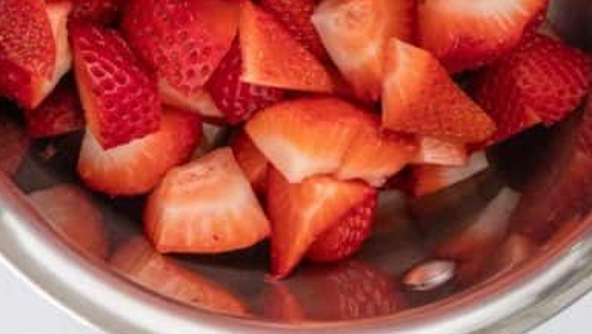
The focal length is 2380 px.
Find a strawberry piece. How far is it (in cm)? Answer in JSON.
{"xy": [326, 139], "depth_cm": 52.5}
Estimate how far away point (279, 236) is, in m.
0.531
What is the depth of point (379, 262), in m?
0.536
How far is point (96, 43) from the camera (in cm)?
52.8
